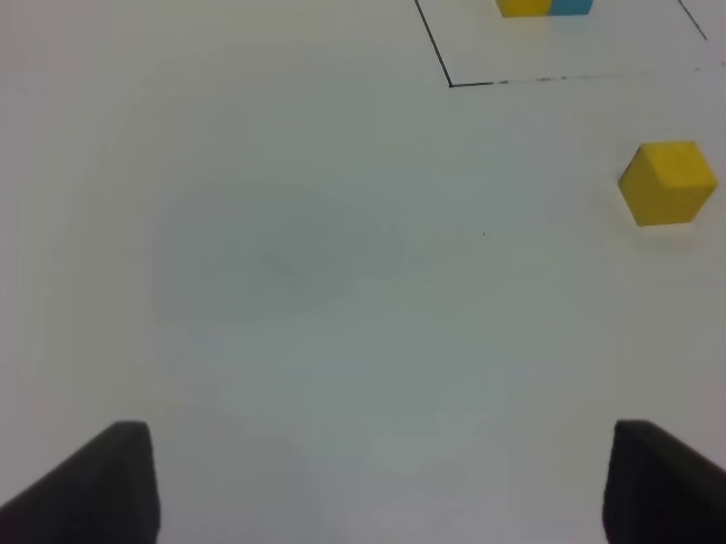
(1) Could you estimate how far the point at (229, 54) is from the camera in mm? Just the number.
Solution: 525
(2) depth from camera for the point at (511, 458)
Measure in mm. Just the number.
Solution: 365
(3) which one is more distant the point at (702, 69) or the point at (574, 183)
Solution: point at (702, 69)
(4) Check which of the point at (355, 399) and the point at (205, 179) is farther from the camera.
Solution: point at (205, 179)
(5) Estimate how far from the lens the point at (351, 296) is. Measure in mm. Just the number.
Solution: 413
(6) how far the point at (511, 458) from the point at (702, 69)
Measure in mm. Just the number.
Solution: 388
